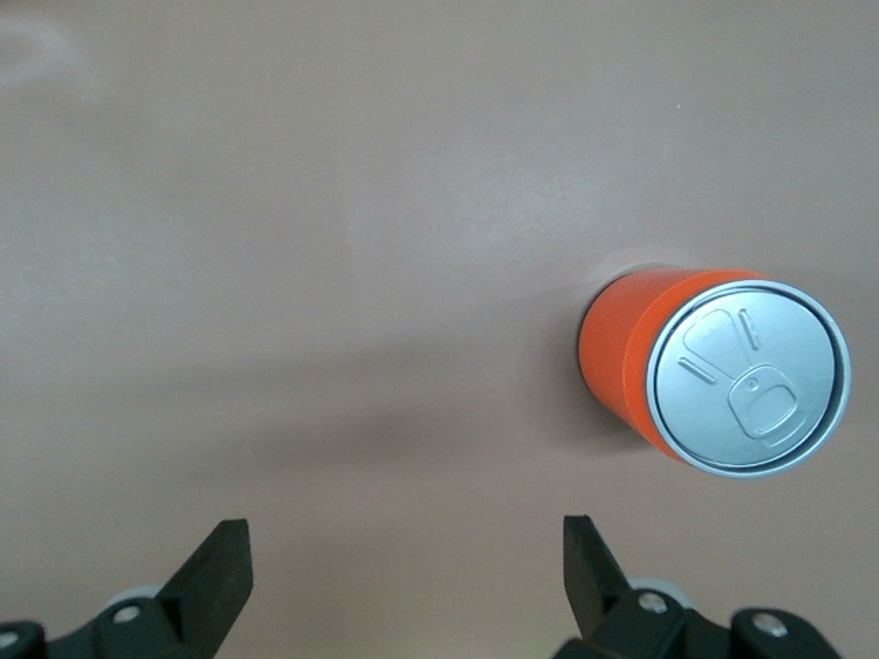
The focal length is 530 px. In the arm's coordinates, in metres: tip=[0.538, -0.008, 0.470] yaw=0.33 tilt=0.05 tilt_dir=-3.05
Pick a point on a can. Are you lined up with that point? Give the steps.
Can: pixel (724, 364)
Going straight down, the gripper lands at: (448, 340)
Error right in the picture ~ 0.229 m
Error up in the picture ~ 0.002 m
Picture right, in the arm's axes = (cos(yaw), sin(yaw)) = (cos(0.33), sin(0.33)) = (0.946, 0.324)
Picture up, in the arm's axes = (-sin(yaw), cos(yaw)) = (-0.324, 0.946)
Move = error right * picture right + error up * picture up = 0.229 * (0.946, 0.324) + 0.002 * (-0.324, 0.946) = (0.216, 0.076) m
Target = tip + move = (0.538, -0.008) + (0.216, 0.076) = (0.754, 0.068) m
Distance to move = sqrt(0.216**2 + 0.076**2) = 0.229 m
Lined up (within 0.02 m)? 0.229 >= 0.02, so no
